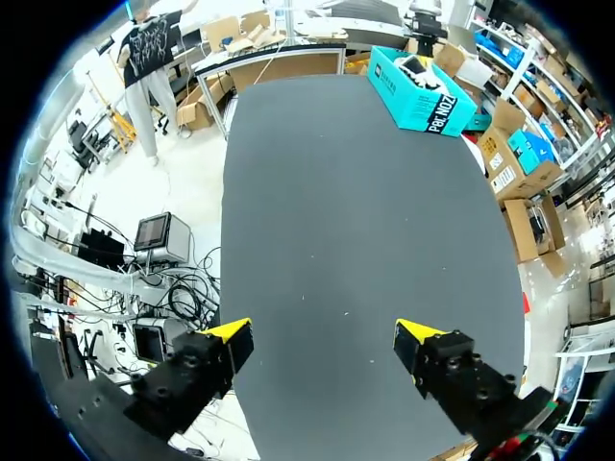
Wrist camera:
is the point at <282, 378> closer than 60 cm to the camera -> Yes.
Identify whichever of the shoebox at pixel <423, 91> and the point at <247, 337> lies farther from the camera. -> shoebox at pixel <423, 91>
What is the distance between the camera and the point at <359, 87>, in centimeters? -> 51.8
